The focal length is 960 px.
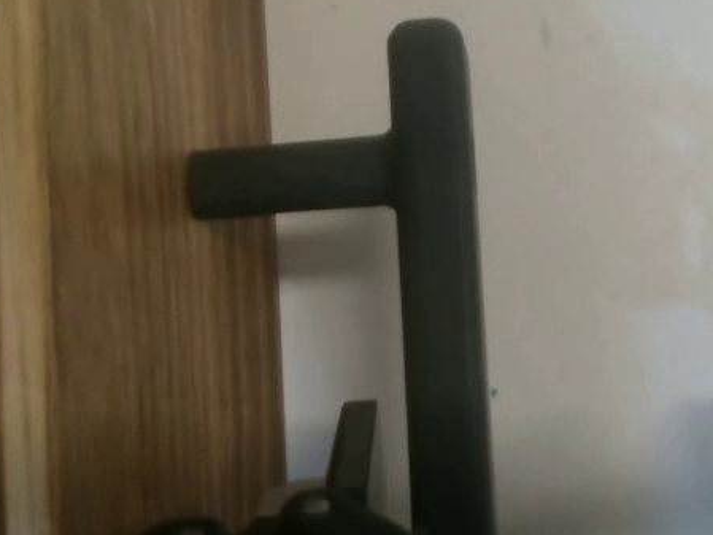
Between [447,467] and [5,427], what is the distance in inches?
2.97

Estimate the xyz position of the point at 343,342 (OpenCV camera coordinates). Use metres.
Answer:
(-0.003, 0.019, 0.248)

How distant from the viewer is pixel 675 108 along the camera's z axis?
9.14 inches

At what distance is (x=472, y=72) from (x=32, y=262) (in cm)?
14.1

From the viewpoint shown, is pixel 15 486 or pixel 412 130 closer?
pixel 15 486

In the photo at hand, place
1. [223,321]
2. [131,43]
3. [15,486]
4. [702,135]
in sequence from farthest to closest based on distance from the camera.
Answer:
[702,135] → [223,321] → [131,43] → [15,486]

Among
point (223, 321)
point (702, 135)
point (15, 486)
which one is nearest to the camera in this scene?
point (15, 486)

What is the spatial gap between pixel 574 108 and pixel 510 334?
0.059 meters

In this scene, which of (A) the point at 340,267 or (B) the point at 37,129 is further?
(A) the point at 340,267

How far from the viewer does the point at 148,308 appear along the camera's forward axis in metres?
0.167

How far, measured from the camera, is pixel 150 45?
17.4 cm

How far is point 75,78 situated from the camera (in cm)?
14.5

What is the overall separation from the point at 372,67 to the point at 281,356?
0.258 feet

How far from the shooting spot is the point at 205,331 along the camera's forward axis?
0.194 metres

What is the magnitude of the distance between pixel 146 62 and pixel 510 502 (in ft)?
0.445

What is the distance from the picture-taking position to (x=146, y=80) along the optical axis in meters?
0.171

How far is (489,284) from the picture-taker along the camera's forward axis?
0.239 m

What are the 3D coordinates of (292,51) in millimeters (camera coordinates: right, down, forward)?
(-17, -57, 253)

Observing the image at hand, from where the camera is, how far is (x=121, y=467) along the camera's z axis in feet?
0.505

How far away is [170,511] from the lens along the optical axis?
172 millimetres

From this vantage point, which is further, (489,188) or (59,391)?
(489,188)

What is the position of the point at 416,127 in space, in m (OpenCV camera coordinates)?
(0.011, -0.026, 0.176)
